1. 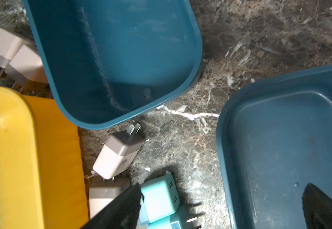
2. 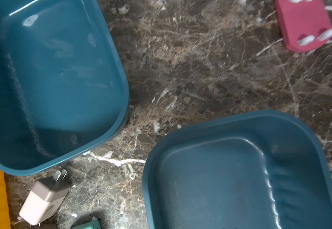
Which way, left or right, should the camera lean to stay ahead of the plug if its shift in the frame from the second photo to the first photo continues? right
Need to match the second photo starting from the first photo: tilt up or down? up
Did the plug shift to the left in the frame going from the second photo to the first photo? no
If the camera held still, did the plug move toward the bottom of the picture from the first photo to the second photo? yes
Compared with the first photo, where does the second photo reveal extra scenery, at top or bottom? top
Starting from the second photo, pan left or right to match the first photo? left
